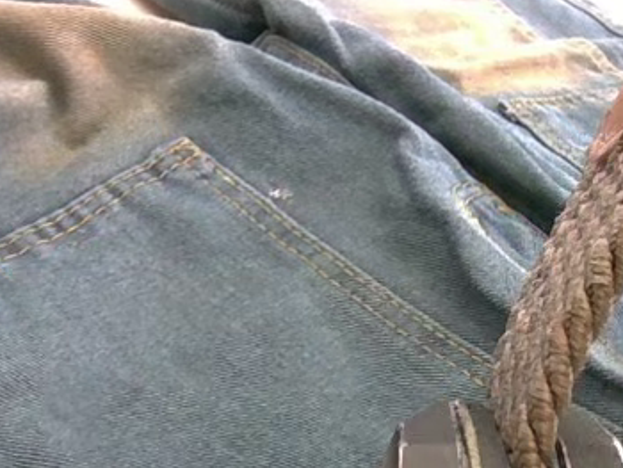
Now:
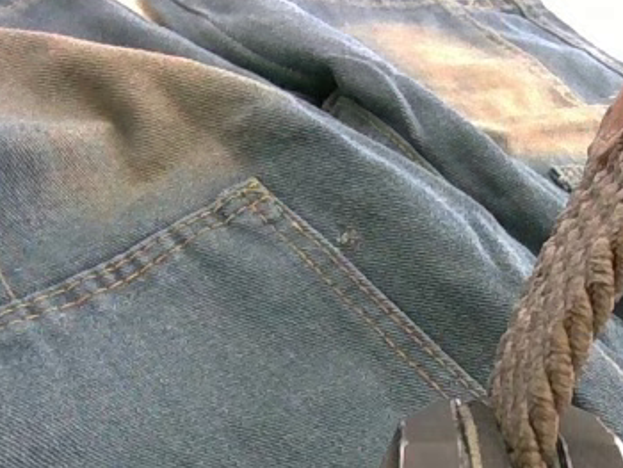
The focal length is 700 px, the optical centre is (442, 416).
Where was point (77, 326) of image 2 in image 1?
[21, 273]
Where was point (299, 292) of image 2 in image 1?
[236, 237]
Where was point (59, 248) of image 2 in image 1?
[0, 206]
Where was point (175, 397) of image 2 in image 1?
[121, 333]
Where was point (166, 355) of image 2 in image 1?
[111, 296]
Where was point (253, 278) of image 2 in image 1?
[191, 222]
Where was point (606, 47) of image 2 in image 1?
out of view
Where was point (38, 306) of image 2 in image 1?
out of view
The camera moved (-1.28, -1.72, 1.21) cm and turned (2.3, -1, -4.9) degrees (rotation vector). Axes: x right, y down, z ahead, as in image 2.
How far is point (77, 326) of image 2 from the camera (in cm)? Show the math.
Same point in image 1: (21, 273)
Lens distortion: too large to triangulate
Depth ≈ 18.2 cm
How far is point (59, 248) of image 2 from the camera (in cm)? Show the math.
Same point in image 1: (0, 206)
Lens distortion: too large to triangulate
Depth ≈ 19.6 cm
